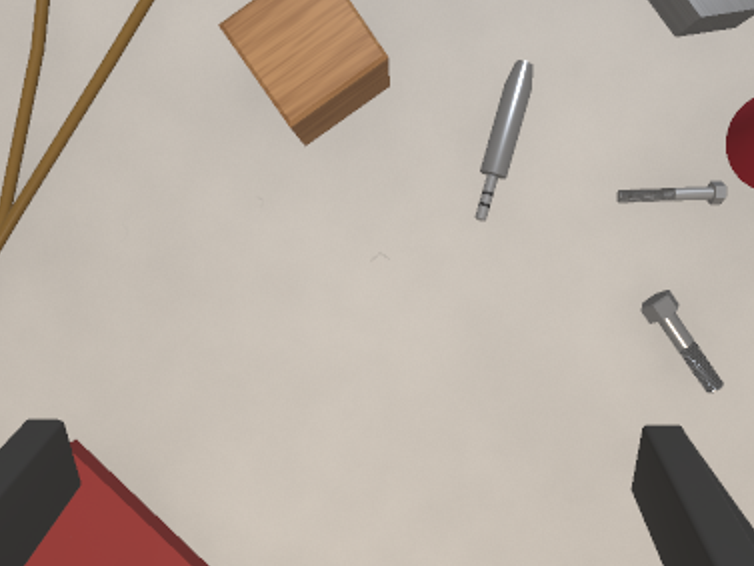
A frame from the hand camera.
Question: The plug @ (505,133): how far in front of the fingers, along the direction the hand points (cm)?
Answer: Around 11.7 centimetres to go.

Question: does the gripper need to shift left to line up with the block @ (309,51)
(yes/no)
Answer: yes

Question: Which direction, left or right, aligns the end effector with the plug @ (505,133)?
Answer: I'm going with right.

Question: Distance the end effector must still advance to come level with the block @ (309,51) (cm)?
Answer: Around 9.9 centimetres to go.

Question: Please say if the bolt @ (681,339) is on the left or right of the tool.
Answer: Going by the photo, right.

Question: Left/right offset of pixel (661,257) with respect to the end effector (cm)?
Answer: 8.4 centimetres to the right, more or less.

